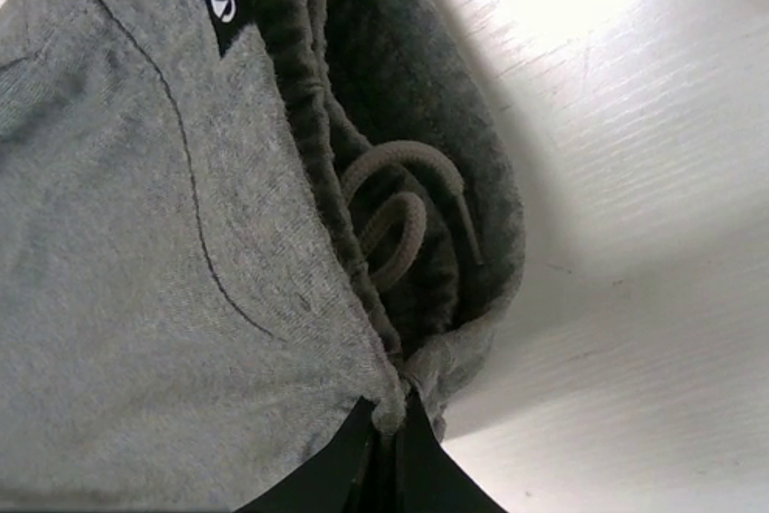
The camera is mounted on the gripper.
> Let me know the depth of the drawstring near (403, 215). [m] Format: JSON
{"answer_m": 0.165}
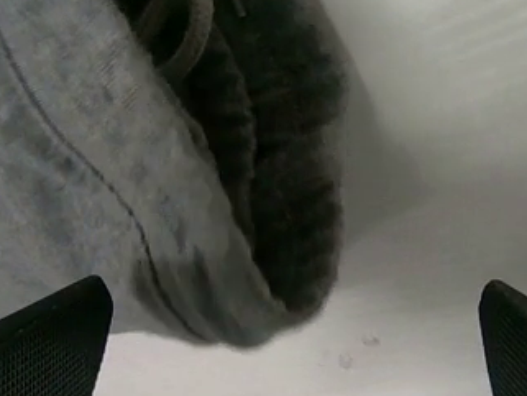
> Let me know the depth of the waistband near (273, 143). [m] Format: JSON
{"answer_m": 0.171}
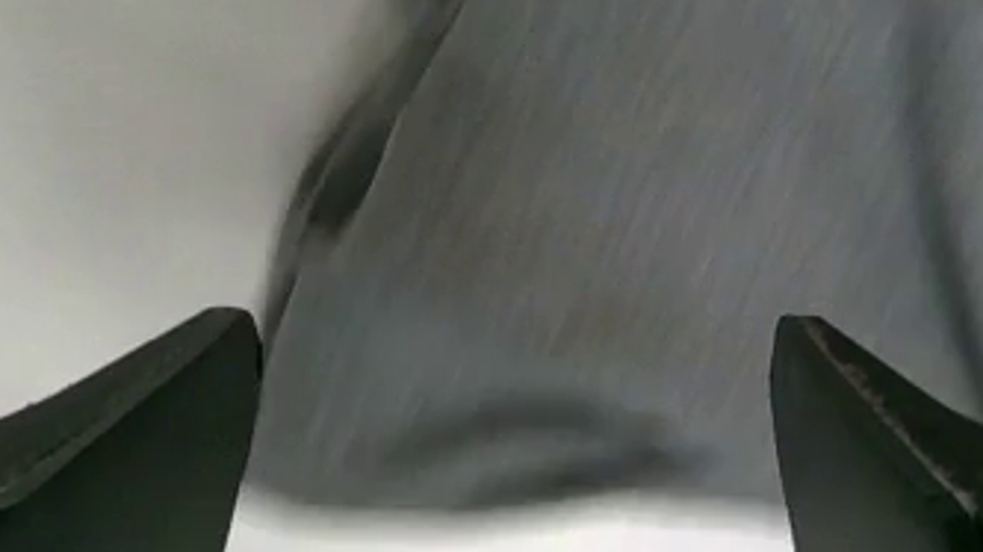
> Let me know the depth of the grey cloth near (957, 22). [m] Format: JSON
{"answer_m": 0.242}
